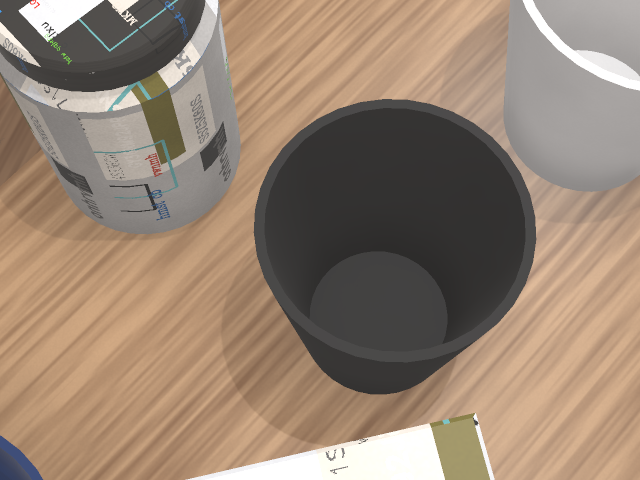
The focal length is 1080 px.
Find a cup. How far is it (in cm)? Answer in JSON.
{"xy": [393, 239], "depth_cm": 39.0}
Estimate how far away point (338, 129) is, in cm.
32.2
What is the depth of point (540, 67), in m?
0.34
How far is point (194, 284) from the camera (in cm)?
40.0
